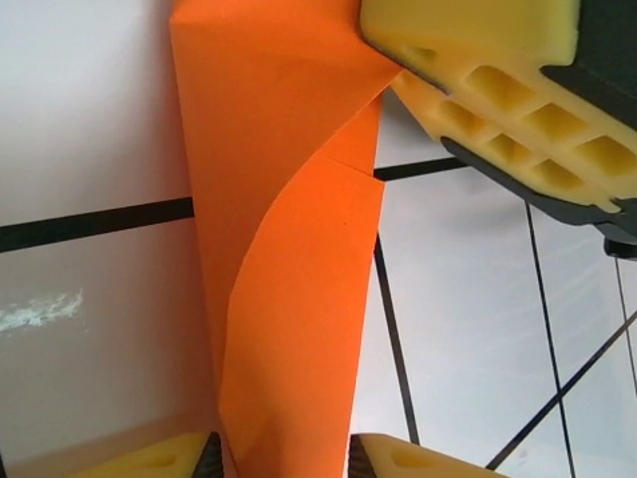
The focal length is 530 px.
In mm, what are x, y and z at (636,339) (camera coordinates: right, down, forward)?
(177, 56, 304)

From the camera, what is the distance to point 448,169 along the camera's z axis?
17.5 centimetres

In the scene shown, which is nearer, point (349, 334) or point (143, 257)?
point (143, 257)

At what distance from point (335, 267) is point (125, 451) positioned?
2.35 inches

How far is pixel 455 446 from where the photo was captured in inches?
6.34

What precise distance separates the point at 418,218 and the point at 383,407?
2.19 inches

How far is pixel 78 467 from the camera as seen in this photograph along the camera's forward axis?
8.1 cm

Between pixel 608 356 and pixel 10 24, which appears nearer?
pixel 10 24

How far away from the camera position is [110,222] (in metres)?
0.090

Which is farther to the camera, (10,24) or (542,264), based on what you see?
(542,264)

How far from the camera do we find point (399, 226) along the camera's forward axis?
0.152m

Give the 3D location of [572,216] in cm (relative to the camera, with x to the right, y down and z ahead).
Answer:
(5.8, -0.5, 12.7)

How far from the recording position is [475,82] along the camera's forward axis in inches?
4.01

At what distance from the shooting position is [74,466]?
8.1 cm

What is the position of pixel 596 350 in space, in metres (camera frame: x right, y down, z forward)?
(0.131, 0.053, 0.257)

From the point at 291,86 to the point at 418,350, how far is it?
0.086 meters

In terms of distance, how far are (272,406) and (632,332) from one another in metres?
0.268

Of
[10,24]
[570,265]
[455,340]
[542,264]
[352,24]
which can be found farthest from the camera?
[570,265]

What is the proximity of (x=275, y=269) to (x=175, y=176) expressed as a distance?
2.8 cm

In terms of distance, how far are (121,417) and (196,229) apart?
3.7 centimetres

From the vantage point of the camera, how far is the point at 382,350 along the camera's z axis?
14.1 cm

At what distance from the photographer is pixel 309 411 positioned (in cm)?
11.3

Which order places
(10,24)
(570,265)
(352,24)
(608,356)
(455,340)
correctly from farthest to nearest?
(608,356) > (570,265) > (455,340) > (352,24) > (10,24)
